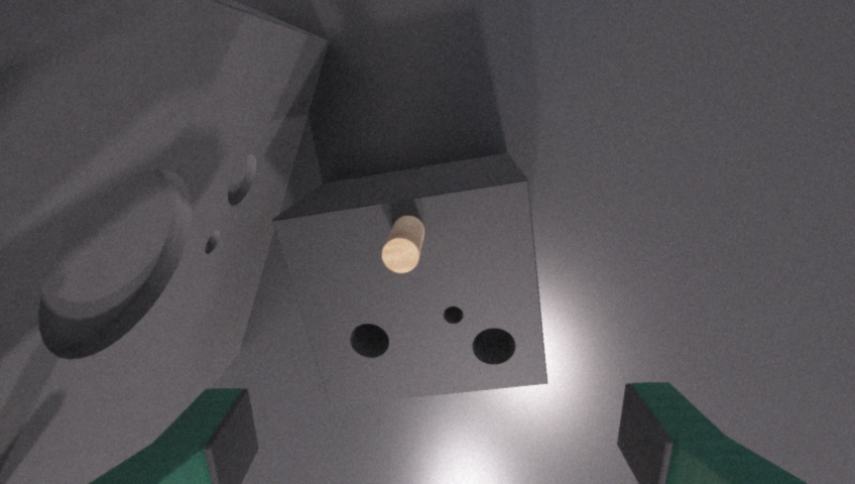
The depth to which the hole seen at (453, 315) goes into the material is 0.9 cm.
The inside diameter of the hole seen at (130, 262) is 4.9 cm.
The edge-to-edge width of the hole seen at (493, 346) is 1.6 cm.
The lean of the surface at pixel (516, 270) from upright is 90°.
